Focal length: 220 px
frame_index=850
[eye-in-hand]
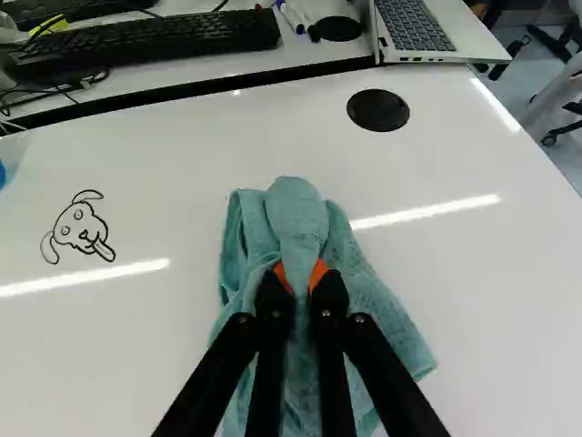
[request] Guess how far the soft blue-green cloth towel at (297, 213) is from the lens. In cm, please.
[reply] 16.6
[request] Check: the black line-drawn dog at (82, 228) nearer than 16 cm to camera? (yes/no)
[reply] no
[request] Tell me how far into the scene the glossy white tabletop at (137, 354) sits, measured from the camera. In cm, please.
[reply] 18.8
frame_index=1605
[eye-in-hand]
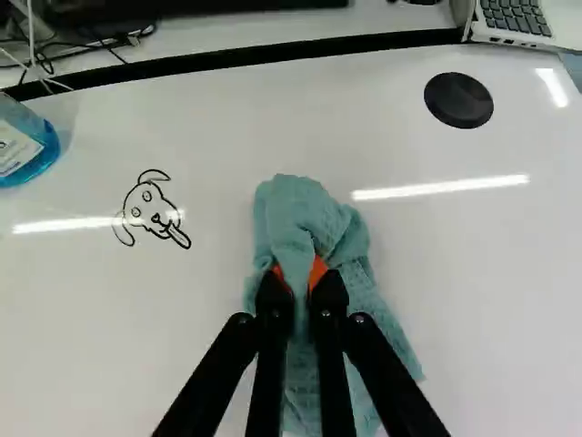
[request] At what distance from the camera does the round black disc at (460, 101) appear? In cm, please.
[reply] 28.0
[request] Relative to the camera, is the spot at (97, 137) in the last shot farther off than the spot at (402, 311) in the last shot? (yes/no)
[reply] yes
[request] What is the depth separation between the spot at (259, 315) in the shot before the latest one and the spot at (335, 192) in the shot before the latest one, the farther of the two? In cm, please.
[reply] 14.1
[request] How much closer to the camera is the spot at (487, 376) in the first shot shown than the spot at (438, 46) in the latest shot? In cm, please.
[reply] 12.3
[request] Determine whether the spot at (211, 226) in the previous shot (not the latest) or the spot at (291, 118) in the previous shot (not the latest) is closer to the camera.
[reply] spot at (211, 226) in the previous shot (not the latest)
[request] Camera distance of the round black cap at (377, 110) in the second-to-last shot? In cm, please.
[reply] 31.4
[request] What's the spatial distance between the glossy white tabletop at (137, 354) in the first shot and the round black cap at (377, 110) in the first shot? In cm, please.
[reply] 40.1
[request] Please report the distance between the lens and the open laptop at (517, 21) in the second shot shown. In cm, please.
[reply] 29.2
